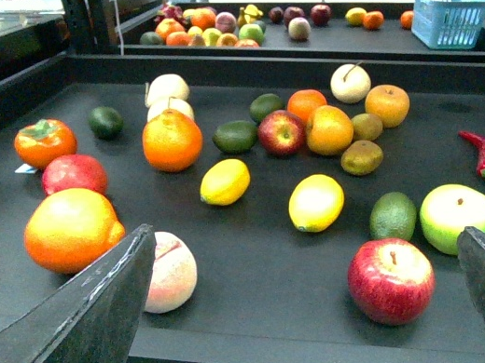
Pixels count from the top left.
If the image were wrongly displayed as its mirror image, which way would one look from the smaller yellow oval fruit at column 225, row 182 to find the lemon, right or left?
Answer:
left
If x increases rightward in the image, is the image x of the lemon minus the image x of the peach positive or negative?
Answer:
positive
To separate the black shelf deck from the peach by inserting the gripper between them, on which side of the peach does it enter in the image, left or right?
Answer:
right
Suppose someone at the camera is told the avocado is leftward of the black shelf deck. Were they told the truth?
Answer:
no
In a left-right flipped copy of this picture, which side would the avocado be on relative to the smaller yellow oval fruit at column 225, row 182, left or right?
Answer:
left
